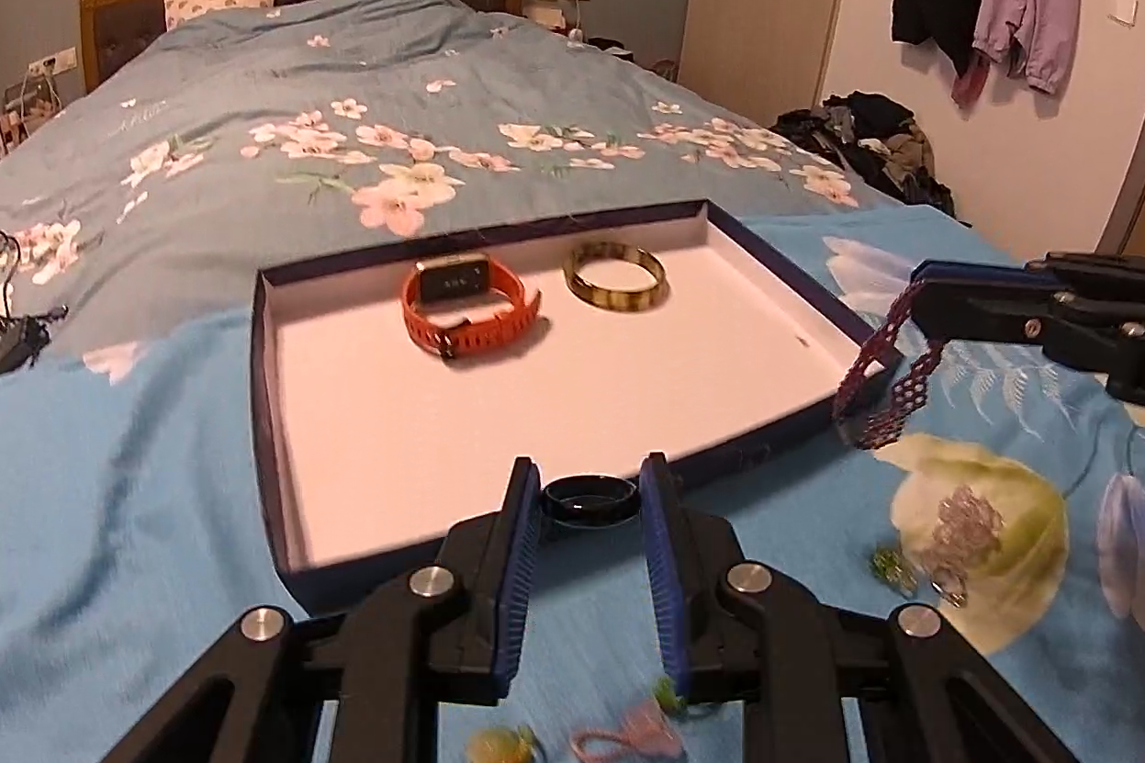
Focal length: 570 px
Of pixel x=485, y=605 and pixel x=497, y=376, pixel x=497, y=376 is lower.
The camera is nineteen centimetres above the bed.
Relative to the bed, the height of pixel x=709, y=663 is eleven centimetres.
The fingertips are eight centimetres off the bed.
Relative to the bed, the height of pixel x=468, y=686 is eleven centimetres.
